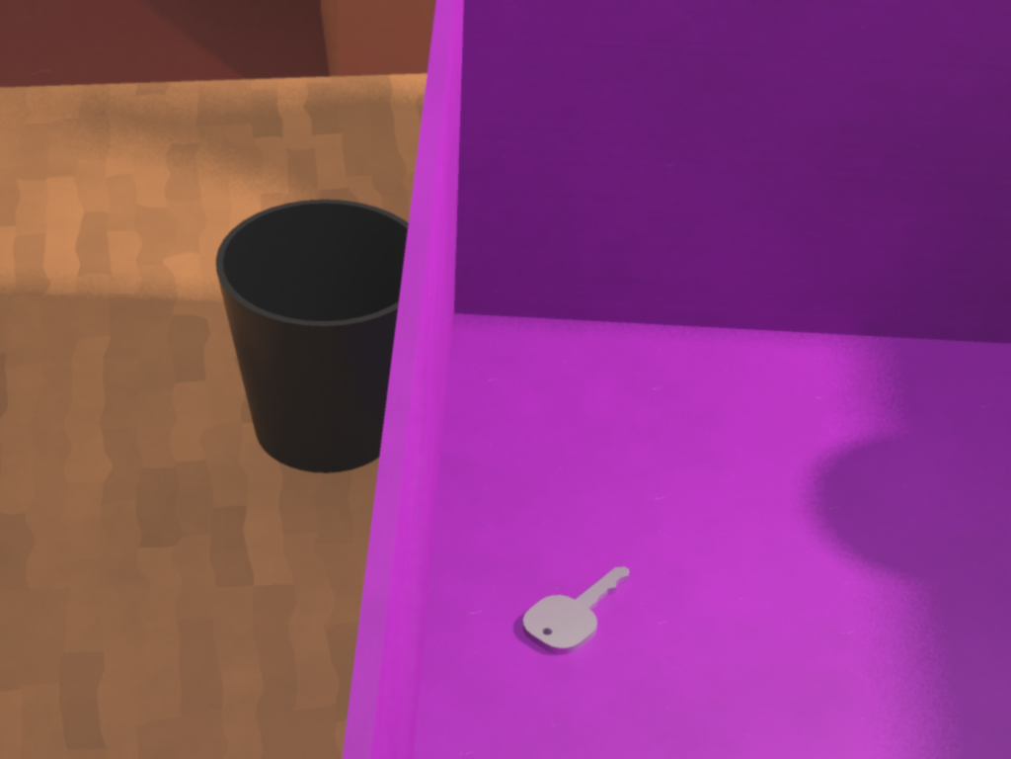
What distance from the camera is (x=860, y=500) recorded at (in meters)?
0.958

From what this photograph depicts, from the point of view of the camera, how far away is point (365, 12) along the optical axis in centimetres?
239.3

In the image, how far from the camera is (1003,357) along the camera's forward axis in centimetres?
104.1

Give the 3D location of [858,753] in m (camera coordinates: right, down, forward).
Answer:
(0.133, 0.141, 0.846)

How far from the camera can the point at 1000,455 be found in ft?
3.233

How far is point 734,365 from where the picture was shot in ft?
3.373

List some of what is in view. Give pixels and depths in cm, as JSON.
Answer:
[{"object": "key", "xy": [569, 616], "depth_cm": 89.2}]

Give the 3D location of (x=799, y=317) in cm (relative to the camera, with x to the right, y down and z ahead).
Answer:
(13.7, -2.9, 104.4)

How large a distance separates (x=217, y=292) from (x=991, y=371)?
364 millimetres

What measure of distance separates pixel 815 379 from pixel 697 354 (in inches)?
2.17

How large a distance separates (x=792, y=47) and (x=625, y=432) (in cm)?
18.2

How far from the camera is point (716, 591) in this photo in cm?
91.1

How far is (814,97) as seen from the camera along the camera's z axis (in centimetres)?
96.9

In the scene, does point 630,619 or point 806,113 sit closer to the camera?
point 630,619

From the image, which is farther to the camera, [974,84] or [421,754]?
[974,84]

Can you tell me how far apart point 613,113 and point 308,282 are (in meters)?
0.153

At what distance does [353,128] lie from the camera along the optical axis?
117.9cm

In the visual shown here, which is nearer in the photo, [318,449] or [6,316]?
[318,449]
